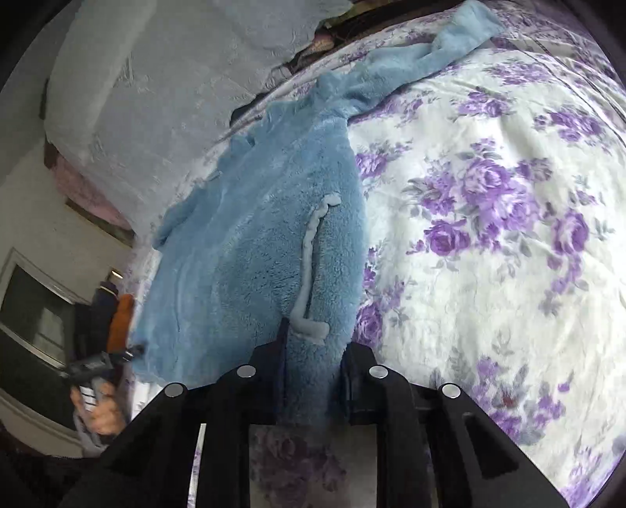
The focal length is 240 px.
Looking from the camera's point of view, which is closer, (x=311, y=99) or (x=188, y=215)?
(x=311, y=99)

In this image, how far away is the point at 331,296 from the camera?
10.9 cm

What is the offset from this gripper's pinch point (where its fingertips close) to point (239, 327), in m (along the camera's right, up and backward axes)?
(-0.047, -0.001, -0.009)

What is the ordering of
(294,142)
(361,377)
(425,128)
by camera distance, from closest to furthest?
1. (361,377)
2. (425,128)
3. (294,142)

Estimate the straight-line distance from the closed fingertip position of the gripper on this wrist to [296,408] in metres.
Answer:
0.05

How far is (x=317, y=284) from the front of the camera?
115 mm

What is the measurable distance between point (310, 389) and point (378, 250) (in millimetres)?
73

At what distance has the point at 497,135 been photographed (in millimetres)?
95

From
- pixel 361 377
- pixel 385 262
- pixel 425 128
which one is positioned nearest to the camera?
pixel 361 377

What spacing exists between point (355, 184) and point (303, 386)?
0.11 metres

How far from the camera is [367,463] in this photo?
7.1 cm

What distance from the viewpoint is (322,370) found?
9.6 centimetres

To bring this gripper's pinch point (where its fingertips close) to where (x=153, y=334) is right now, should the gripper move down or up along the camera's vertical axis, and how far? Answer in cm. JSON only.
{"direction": "down", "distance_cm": 4.4}

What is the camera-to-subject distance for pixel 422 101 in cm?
15.1

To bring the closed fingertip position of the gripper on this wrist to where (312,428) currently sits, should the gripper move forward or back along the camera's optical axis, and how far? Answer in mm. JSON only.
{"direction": "back", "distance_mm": 37}

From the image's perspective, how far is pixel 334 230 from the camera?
0.12m

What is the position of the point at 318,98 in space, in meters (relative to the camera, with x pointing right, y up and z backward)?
(0.005, 0.220, -0.260)

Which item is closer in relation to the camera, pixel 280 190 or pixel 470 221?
pixel 470 221

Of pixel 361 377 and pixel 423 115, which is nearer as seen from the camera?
pixel 361 377

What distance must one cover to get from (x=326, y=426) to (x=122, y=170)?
1322 millimetres

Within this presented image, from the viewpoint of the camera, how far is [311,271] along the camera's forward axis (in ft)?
0.39

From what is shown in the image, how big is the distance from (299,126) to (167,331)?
27.3 centimetres

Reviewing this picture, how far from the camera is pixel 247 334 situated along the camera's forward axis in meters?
0.13

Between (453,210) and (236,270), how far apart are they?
13.5cm

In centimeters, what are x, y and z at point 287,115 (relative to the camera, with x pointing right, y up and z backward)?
(-4.3, 23.7, -32.4)

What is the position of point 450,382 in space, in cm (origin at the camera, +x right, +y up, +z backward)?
(4.9, -4.2, -7.0)

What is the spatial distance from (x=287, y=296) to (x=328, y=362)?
0.135ft
